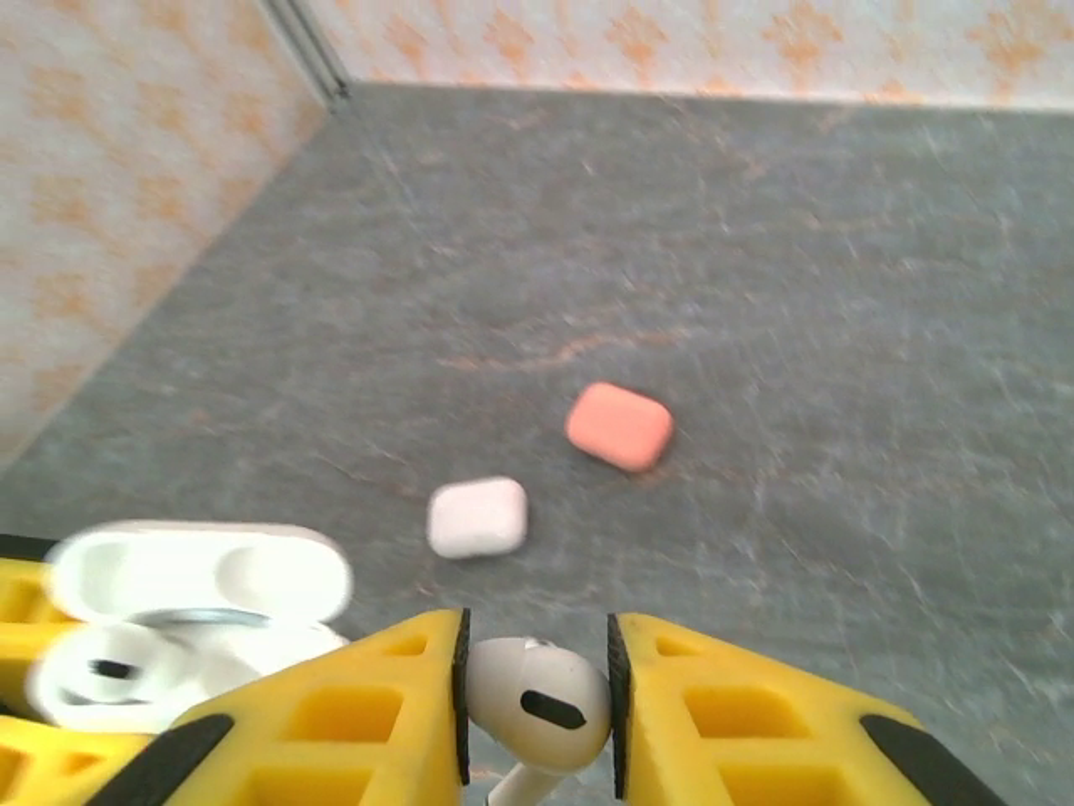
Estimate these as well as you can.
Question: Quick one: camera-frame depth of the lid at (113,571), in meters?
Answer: 0.139 m

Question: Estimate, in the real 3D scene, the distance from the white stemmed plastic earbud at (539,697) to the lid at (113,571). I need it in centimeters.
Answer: 10.7 cm

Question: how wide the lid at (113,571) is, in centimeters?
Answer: 1.8 cm

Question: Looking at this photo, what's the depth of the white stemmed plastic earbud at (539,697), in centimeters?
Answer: 8.2 cm

